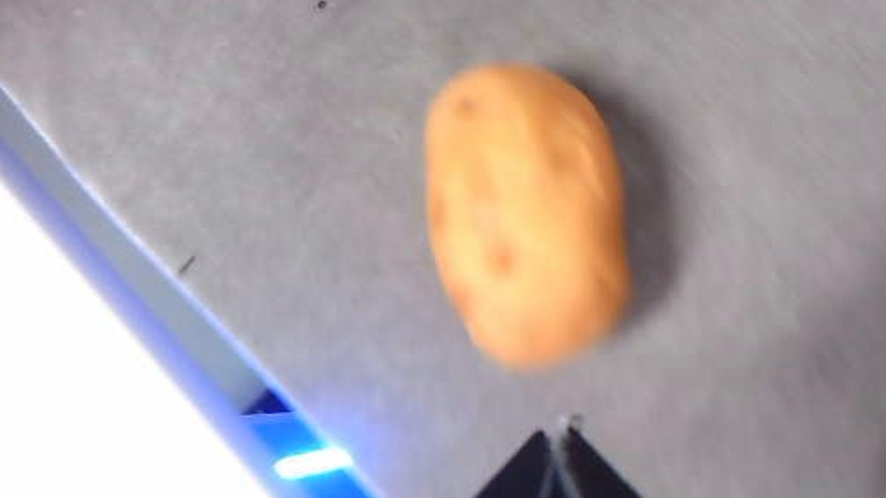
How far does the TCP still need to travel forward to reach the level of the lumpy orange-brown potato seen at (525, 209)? About 0.103 m.
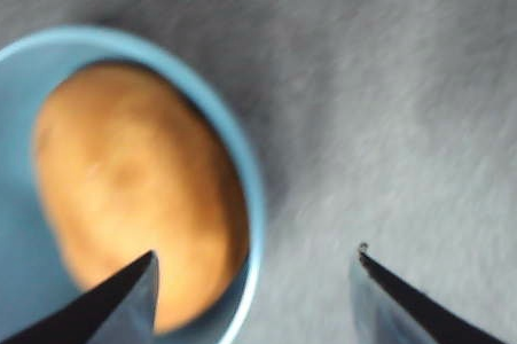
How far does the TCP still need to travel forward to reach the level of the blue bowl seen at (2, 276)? About 0.051 m.
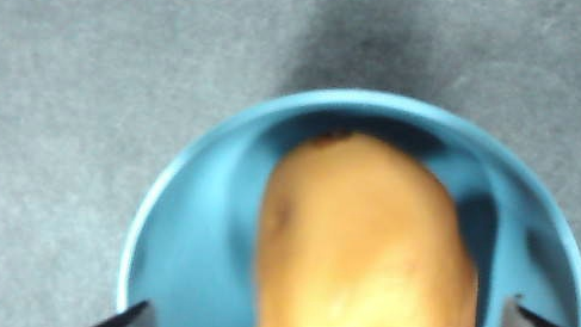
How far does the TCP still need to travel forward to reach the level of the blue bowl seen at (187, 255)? About 0.030 m.
